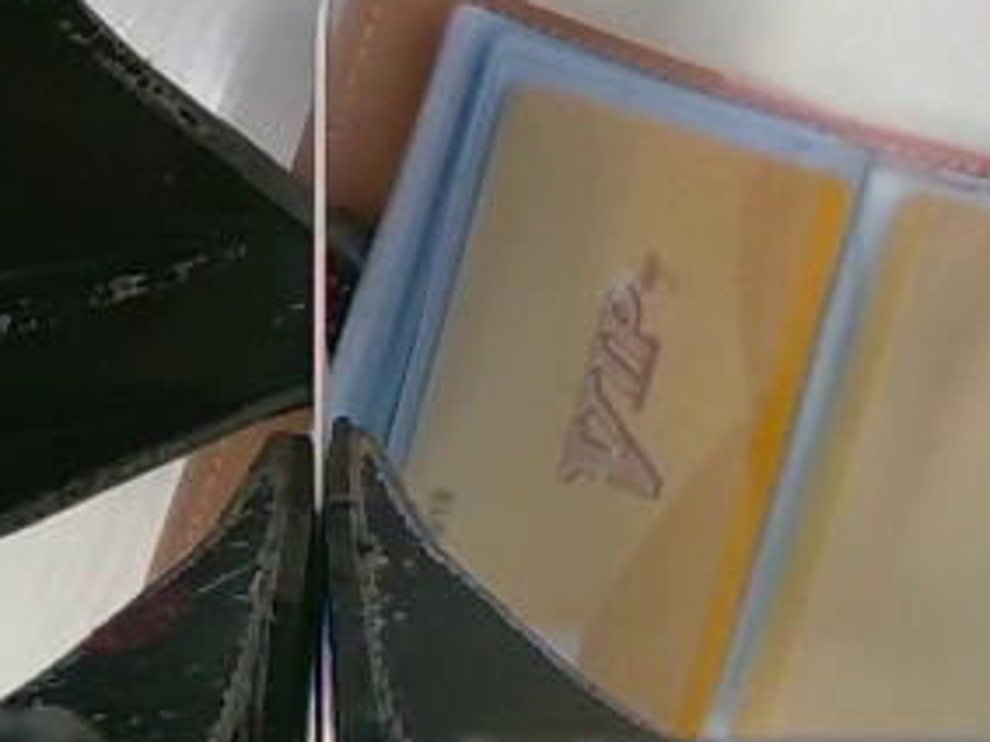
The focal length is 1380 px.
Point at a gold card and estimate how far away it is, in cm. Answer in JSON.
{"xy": [645, 278], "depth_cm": 19.0}
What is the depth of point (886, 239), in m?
0.192
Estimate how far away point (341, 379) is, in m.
0.179
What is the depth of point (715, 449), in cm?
19.2
